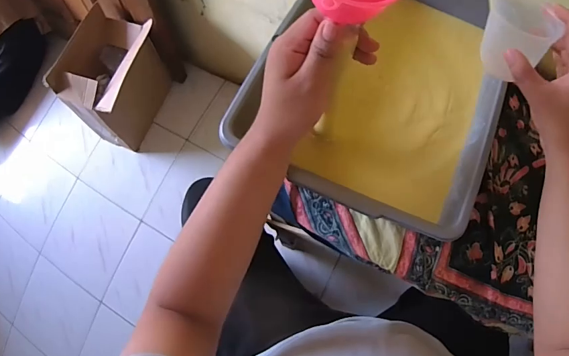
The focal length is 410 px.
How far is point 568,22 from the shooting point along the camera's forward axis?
13.08 inches

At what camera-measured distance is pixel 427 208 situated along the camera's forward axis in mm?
514

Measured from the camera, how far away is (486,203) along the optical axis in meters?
0.556

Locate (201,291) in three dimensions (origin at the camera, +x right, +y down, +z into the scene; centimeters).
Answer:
(-9.3, 12.1, 42.9)

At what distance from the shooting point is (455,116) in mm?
539

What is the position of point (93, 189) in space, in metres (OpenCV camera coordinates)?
(-0.664, 0.047, 1.316)

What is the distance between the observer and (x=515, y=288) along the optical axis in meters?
0.520

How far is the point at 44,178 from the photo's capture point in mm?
1356

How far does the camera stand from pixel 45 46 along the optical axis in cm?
152.0

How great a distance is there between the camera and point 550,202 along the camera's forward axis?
1.275 feet

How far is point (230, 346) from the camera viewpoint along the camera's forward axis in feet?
1.958

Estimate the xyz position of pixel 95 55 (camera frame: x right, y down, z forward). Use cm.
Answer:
(-61.8, -36.8, 117.5)
